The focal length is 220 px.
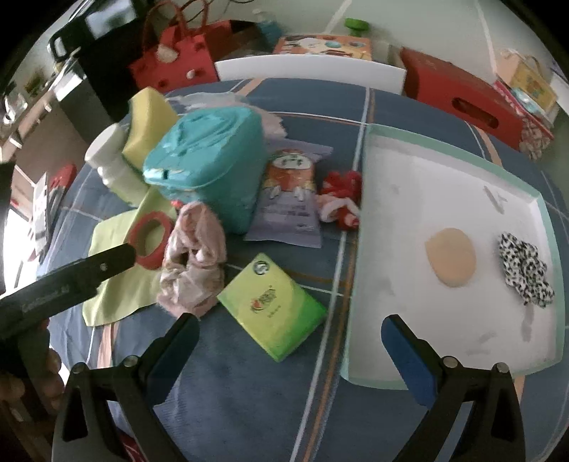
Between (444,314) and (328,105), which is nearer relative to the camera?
(444,314)

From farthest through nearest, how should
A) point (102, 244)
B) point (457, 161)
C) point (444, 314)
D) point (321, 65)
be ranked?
1. point (321, 65)
2. point (102, 244)
3. point (457, 161)
4. point (444, 314)

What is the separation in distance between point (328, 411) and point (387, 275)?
0.368ft

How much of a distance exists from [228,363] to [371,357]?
10.4 cm

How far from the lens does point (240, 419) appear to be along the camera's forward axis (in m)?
0.12

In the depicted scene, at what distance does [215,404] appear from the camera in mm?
130

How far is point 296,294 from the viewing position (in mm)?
140

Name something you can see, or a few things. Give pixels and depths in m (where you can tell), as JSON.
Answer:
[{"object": "tray", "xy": [419, 184], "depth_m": 0.187}, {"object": "leopard scrunchie", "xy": [524, 274]}]

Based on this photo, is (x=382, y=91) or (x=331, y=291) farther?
(x=382, y=91)

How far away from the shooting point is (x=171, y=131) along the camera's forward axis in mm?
136

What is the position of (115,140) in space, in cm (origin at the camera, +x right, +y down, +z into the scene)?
(-16.8, -10.7, 14.2)

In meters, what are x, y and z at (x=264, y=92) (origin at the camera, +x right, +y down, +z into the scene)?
(-0.039, -0.261, 0.292)

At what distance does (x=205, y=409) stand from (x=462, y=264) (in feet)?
0.77

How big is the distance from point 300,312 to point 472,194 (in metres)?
0.23

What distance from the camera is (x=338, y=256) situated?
17.0cm

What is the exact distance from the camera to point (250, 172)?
15.1 cm

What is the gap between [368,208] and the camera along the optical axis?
0.18m

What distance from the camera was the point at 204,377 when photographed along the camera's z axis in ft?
0.46
